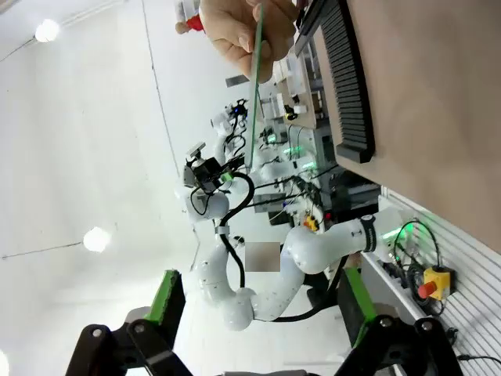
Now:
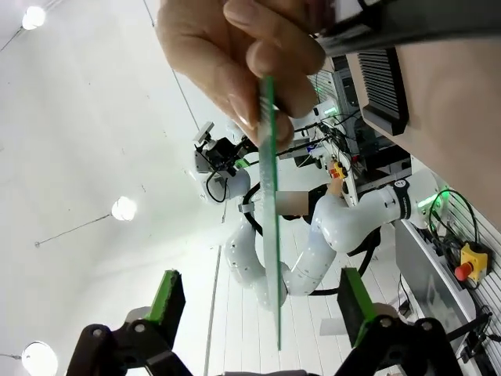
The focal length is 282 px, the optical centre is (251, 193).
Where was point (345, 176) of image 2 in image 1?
[317, 228]
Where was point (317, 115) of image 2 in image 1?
[295, 168]
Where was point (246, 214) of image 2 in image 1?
[222, 235]
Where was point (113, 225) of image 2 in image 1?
[82, 255]
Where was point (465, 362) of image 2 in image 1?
out of view
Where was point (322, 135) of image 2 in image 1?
[298, 191]
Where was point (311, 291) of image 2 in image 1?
[276, 315]
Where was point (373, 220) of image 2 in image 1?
[341, 247]
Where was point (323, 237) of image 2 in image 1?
[293, 261]
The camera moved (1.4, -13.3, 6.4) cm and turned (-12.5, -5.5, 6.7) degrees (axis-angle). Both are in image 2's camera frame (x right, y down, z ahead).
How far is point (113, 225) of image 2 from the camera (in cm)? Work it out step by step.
Same point in image 1: (82, 255)
Lens distortion: too large to triangulate
Depth by eye: about 552.7 cm
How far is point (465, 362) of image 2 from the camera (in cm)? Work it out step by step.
Same point in image 1: out of view, so can't triangulate
Depth by eye: about 58.7 cm
